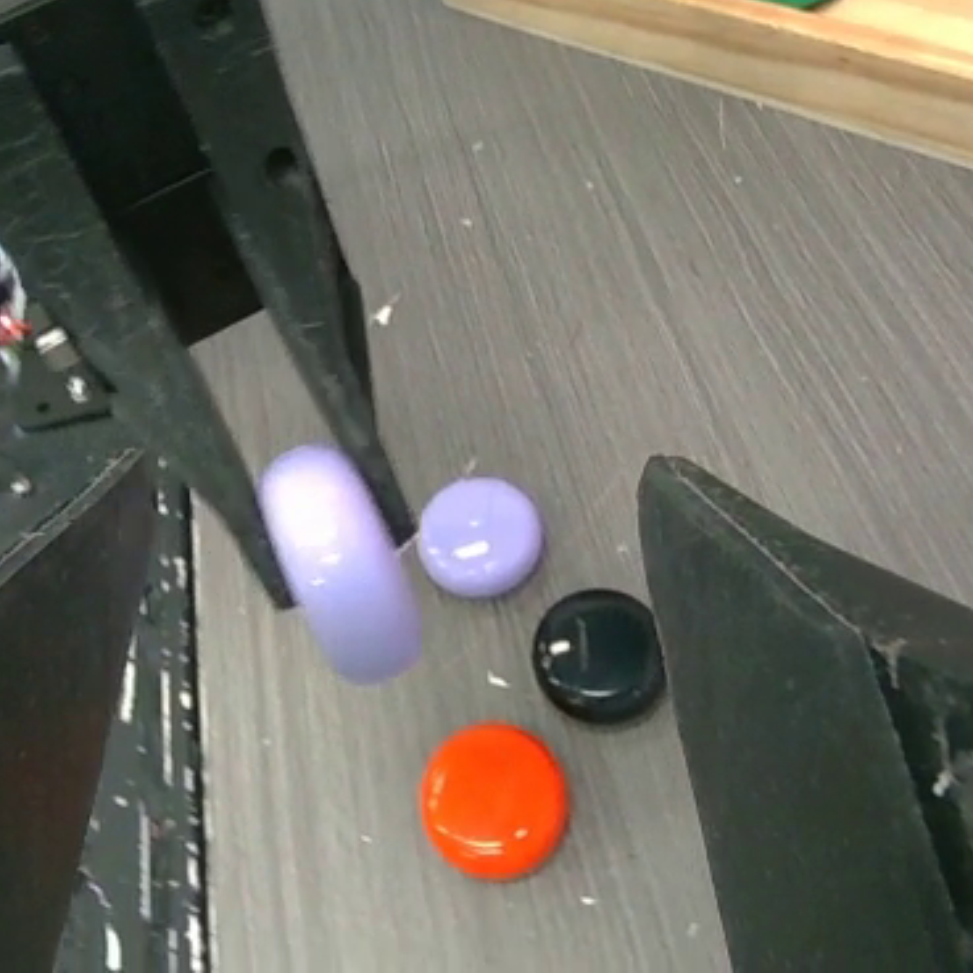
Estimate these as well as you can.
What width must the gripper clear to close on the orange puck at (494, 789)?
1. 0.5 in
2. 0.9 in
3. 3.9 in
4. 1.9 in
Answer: 4.
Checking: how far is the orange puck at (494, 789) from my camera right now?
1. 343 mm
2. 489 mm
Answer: 1.
